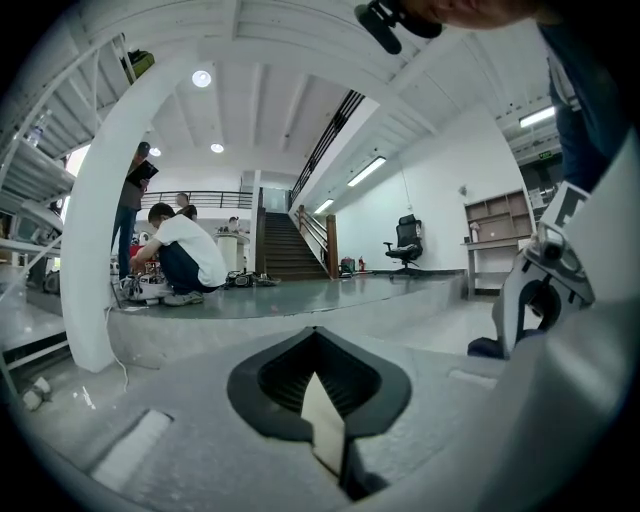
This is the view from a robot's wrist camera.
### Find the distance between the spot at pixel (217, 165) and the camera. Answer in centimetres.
542.8

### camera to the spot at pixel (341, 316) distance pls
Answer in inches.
33.6

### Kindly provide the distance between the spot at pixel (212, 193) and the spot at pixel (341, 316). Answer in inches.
287.7

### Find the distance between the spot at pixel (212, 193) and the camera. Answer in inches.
217.7

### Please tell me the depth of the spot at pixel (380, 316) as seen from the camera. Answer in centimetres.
96.3

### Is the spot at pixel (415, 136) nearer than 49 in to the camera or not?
no

